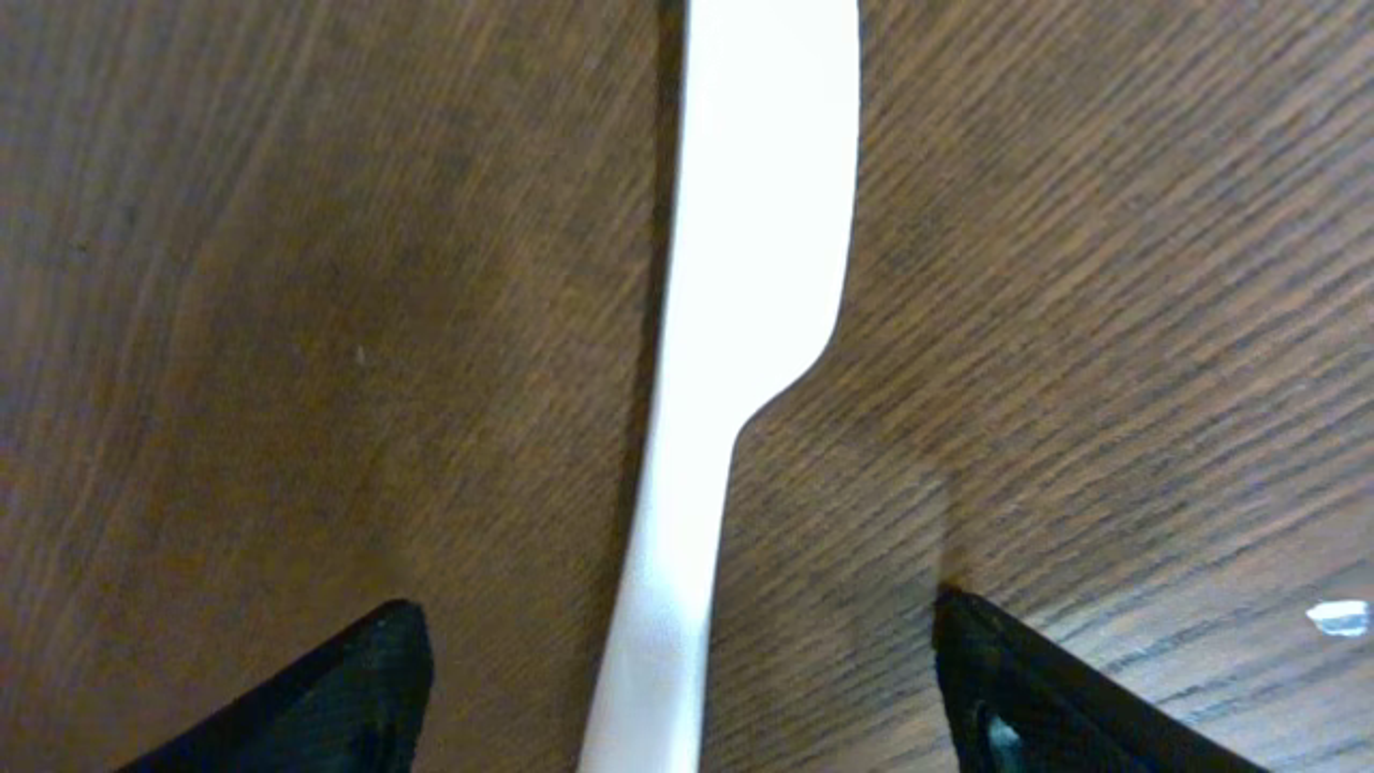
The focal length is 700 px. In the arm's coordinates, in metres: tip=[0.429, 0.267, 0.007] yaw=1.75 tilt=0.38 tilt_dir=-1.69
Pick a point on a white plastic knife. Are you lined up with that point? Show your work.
White plastic knife: pixel (769, 86)
Where the gripper would land: (715, 579)
Gap right in the image ≈ 0.005 m
Gap up in the image ≈ 0.069 m
Image right, in the arm's axes = (cos(yaw), sin(yaw)) = (cos(1.75), sin(1.75)) = (-0.178, 0.984)
Image up, in the arm's axes = (-sin(yaw), cos(yaw)) = (-0.984, -0.178)
Move = gap right · image right + gap up · image up = 0.005 · (-0.178, 0.984) + 0.069 · (-0.984, -0.178) = (-0.069, -0.007) m
Target = tip + move = (0.429, 0.267) + (-0.069, -0.007) = (0.360, 0.260) m
Length of the move = √((-0.069)² + (-0.007)²) = 0.069 m
Lined up (within 0.02 m)? 0.069 ≥ 0.02, so no
